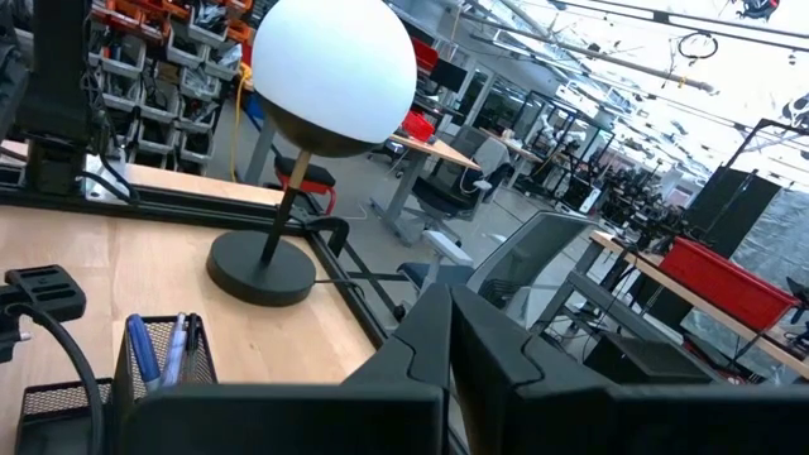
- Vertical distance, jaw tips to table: 31.5 cm.
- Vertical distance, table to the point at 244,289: 1.8 cm.
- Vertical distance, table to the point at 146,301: 0.0 cm.
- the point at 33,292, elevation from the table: 9.1 cm.
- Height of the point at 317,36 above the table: 33.3 cm.
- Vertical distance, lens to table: 36.7 cm.
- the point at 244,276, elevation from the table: 2.6 cm.
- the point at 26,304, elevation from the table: 9.3 cm.
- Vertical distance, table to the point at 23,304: 9.2 cm.
